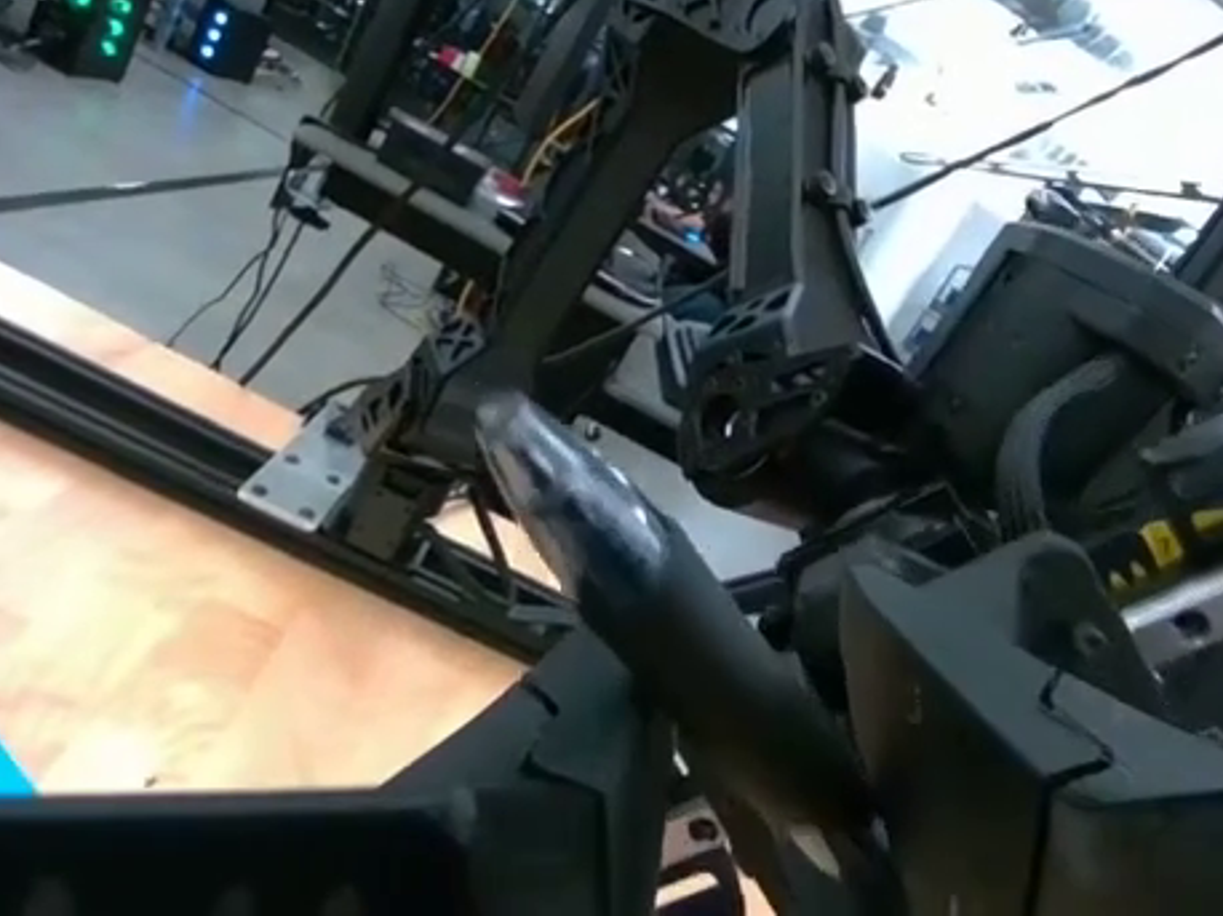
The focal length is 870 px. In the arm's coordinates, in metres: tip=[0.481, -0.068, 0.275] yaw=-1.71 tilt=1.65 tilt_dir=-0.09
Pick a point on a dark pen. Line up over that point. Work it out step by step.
Dark pen: pixel (612, 567)
Spot straight below the gripper: below the image
Gap right in the image ≈ -0.022 m
Gap up in the image ≈ -0.031 m (measured in the arm's xy plane; from this camera angle, the point appears above the landing spot)
Image right, in the arm's axes = (cos(yaw), sin(yaw)) = (cos(-1.71), sin(-1.71)) = (-0.139, -0.990)
Image up, in the arm's axes = (-sin(yaw), cos(yaw)) = (0.990, -0.139)
Move = gap right * image right + gap up * image up = -0.022 * (-0.139, -0.990) + (-0.031) * (0.990, -0.139) = (-0.028, 0.026) m
Goal = tip + move = (0.481, -0.068) + (-0.028, 0.026) = (0.453, -0.042) m
Distance to move = sqrt((-0.028)^2 + 0.026^2) = 0.038 m
Lined up already (within 0.02 m)? 0.038 >= 0.02, so no
